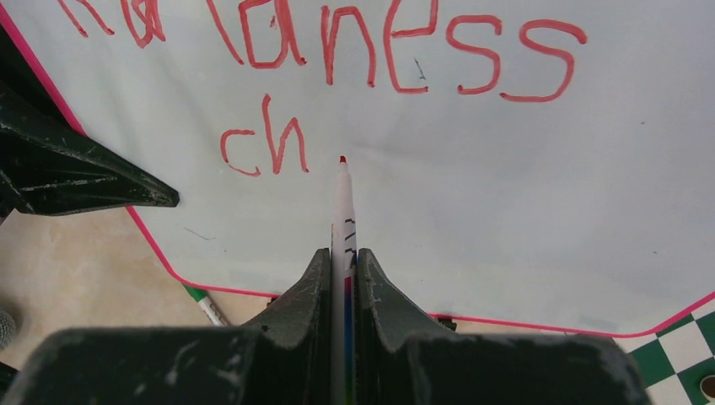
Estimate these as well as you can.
What's the distance to pixel <632, 172> from the camera position? Approximately 18.3cm
Am I right that pixel <328, 55> is closer to the camera than pixel <465, 279>, or not? Write 1 for yes and 0 for no. 1
Give me the range from the camera to pixel <228, 83>. Approximately 17.0cm
Which one is closer up, pixel <169, 202> or pixel <89, 213>? Pixel <169, 202>
